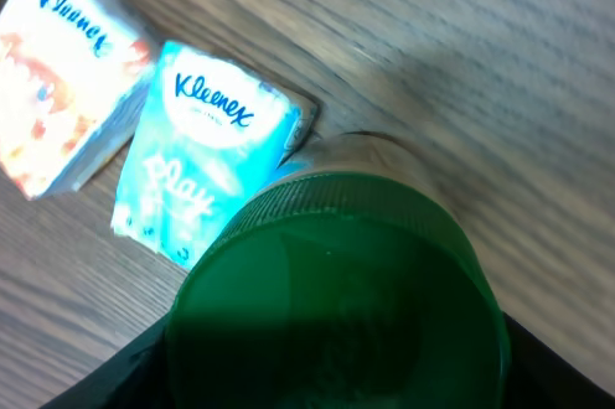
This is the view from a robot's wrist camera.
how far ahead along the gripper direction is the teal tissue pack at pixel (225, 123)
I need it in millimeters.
58 mm.
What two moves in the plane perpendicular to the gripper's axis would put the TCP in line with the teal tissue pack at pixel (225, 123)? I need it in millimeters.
Left 42 mm; up 34 mm.
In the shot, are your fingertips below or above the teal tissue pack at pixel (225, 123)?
Below.
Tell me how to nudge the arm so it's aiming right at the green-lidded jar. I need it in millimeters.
Left 2 mm; up 23 mm.
